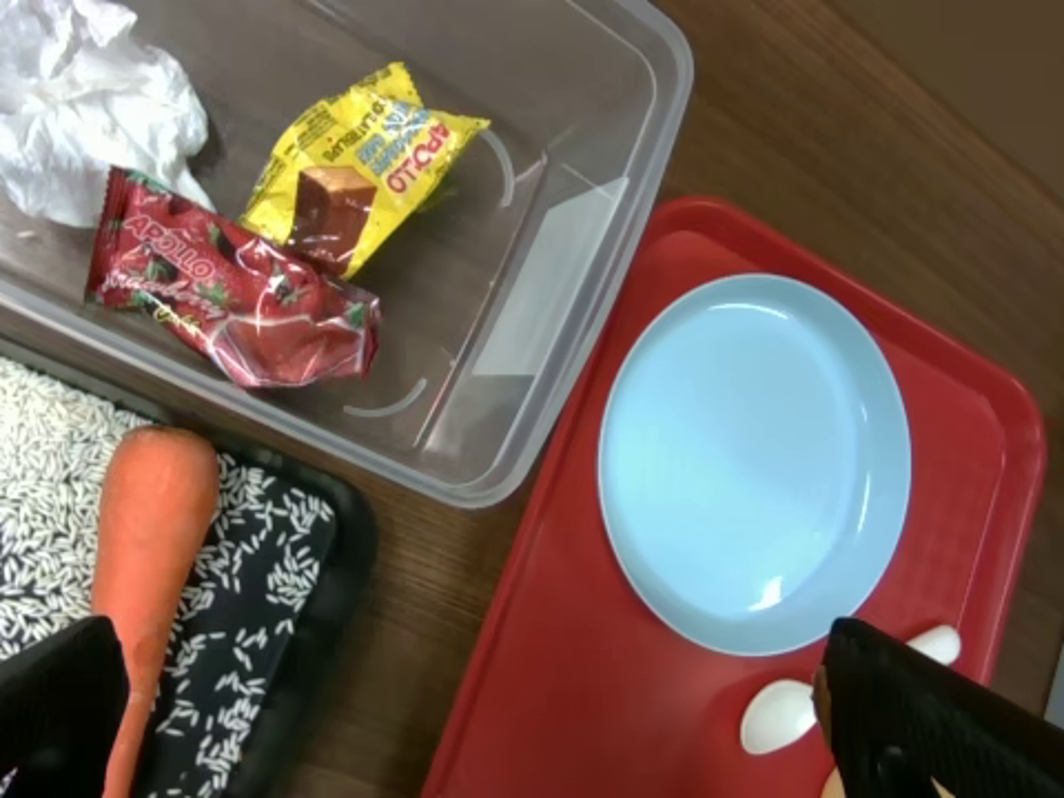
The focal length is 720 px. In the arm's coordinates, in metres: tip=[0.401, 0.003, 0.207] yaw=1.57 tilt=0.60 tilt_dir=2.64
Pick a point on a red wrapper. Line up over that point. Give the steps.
Red wrapper: at (282, 322)
Spot straight below the gripper: (313, 509)
Gap right in the picture ≈ -0.017 m
Gap up in the picture ≈ 0.071 m
Picture right, in the arm's axes = (cos(yaw), sin(yaw)) = (cos(1.57), sin(1.57)) = (0.001, 1.000)
Picture up, in the arm's axes = (-sin(yaw), cos(yaw)) = (-1.000, 0.001)
Move = gap right * picture right + gap up * picture up = -0.017 * (0.001, 1.000) + 0.071 * (-1.000, 0.001) = (-0.071, -0.017) m
Target = tip + move = (0.401, 0.003) + (-0.071, -0.017) = (0.330, -0.014) m
Distance to move = sqrt((-0.071)^2 + (-0.017)^2) = 0.073 m
Lined up before moving (within 0.02 m)? 0.073 >= 0.02, so no
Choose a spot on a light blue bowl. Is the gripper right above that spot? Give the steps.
Light blue bowl: at (754, 435)
Spot straight below the gripper: (313, 509)
Gap right in the picture ≈ 0.222 m
Gap up in the picture ≈ 0.034 m
Picture right, in the arm's axes = (cos(yaw), sin(yaw)) = (cos(1.57), sin(1.57)) = (0.001, 1.000)
Picture up, in the arm's axes = (-sin(yaw), cos(yaw)) = (-1.000, 0.001)
Move = gap right * picture right + gap up * picture up = 0.222 * (0.001, 1.000) + 0.034 * (-1.000, 0.001) = (-0.034, 0.222) m
Target = tip + move = (0.401, 0.003) + (-0.034, 0.222) = (0.367, 0.225) m
Distance to move = sqrt((-0.034)^2 + 0.222^2) = 0.225 m
Lined up (within 0.02 m)? 0.225 >= 0.02, so no
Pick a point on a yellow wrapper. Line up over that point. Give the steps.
Yellow wrapper: at (366, 154)
Spot straight below the gripper: (313, 509)
Gap right in the picture ≈ 0.013 m
Gap up in the picture ≈ 0.138 m
Picture right, in the arm's axes = (cos(yaw), sin(yaw)) = (cos(1.57), sin(1.57)) = (0.001, 1.000)
Picture up, in the arm's axes = (-sin(yaw), cos(yaw)) = (-1.000, 0.001)
Move = gap right * picture right + gap up * picture up = 0.013 * (0.001, 1.000) + 0.138 * (-1.000, 0.001) = (-0.138, 0.013) m
Target = tip + move = (0.401, 0.003) + (-0.138, 0.013) = (0.263, 0.016) m
Distance to move = sqrt((-0.138)^2 + 0.013^2) = 0.139 m
Lined up before moving (within 0.02 m)? 0.139 >= 0.02, so no
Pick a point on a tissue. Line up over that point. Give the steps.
Tissue: at (89, 98)
Spot straight below the gripper: (313, 509)
Gap right in the picture ≈ -0.084 m
Gap up in the picture ≈ 0.145 m
Picture right, in the arm's axes = (cos(yaw), sin(yaw)) = (cos(1.57), sin(1.57)) = (0.001, 1.000)
Picture up, in the arm's axes = (-sin(yaw), cos(yaw)) = (-1.000, 0.001)
Move = gap right * picture right + gap up * picture up = -0.084 * (0.001, 1.000) + 0.145 * (-1.000, 0.001) = (-0.145, -0.084) m
Target = tip + move = (0.401, 0.003) + (-0.145, -0.084) = (0.256, -0.081) m
Distance to move = sqrt((-0.145)^2 + (-0.084)^2) = 0.168 m
Lined up before moving (within 0.02 m)? 0.168 >= 0.02, so no
